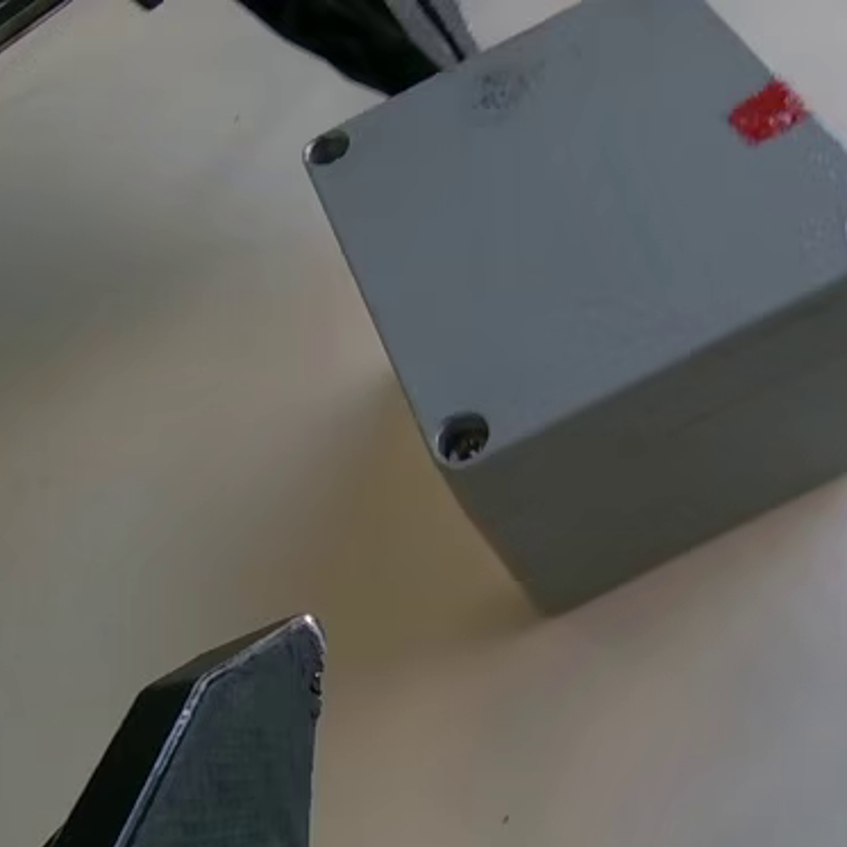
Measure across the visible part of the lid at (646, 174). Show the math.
True size: about 7.3 cm
Edges: (372, 309), (800, 100)
Apparent size = sqrt((800 - 372)^2 + (309 - 100)^2) = 476 px
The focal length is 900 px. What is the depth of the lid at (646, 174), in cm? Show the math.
Distance = focal length * true size / apparent size = 900 * 7.3 / 476 = 13.8 cm
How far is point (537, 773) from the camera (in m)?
0.160
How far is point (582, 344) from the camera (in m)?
0.125
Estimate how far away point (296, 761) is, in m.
0.091
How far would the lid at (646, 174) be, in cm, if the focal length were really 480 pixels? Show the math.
Distance = focal length * true size / apparent size = 480 * 7.3 / 476 = 7.4 cm
